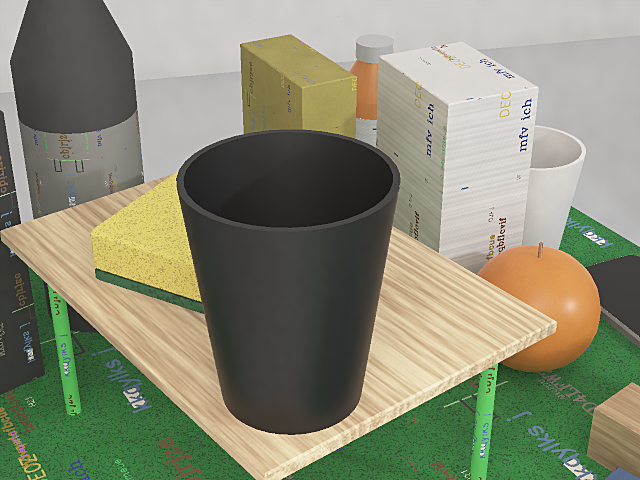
What distance separates the cup seen at 289,280 from the camera? Use a full sentence. The estimated depth of the cup seen at 289,280 from the camera is 0.42 m.
Is point 537,193 nearer the camera than point 159,120, or is it the reverse? Use a full sentence. The nearer to the camera, of point 537,193 and point 159,120, is point 537,193.
Straight-line distance, point 159,120 to point 187,268? Use a full sentence. The distance separating point 159,120 and point 187,268 is roughly 2.75 m.
